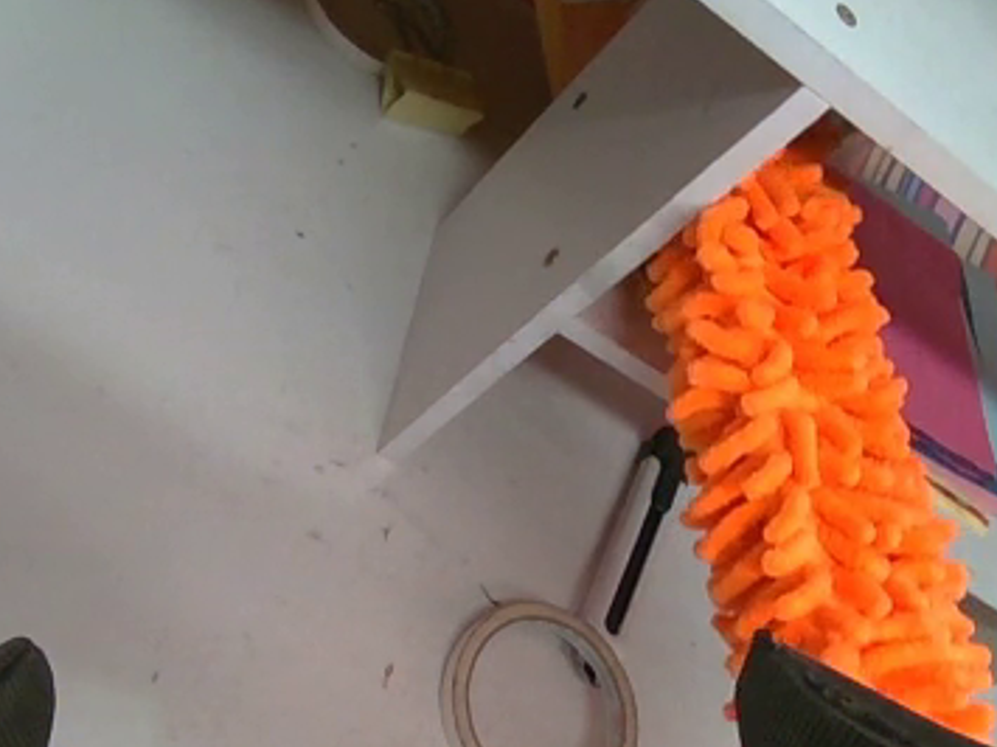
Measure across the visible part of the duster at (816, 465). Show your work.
True size ≈ 7.2 cm
Opposite edges: (689, 503), (907, 439)
Size in pixels = √((907 - 689)² + (503 - 439)²) = 227 px
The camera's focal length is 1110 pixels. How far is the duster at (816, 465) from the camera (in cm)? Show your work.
Depth = focal length × true size / size in pixels = 1110 × 7.2 / 227 = 35.2 cm
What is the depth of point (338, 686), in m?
0.430
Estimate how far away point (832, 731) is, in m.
0.114
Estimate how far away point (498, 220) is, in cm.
48.9
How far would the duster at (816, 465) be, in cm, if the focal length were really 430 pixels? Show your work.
Depth = focal length × true size / size in pixels = 430 × 7.2 / 227 = 13.6 cm
